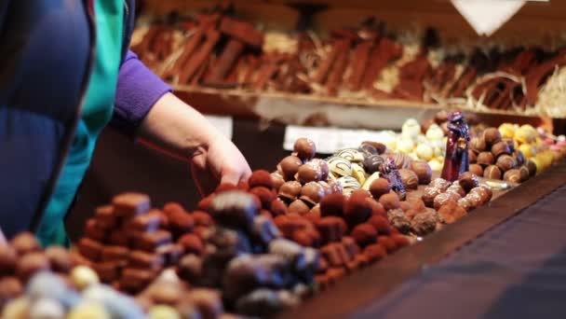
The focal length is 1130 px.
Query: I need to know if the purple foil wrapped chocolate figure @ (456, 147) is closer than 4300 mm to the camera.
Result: yes
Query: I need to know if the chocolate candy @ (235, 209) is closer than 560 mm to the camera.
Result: no
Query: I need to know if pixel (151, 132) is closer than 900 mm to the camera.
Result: no
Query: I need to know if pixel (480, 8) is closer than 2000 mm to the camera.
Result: no
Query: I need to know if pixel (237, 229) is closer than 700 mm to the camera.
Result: no
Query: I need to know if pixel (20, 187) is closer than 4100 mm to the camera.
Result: yes
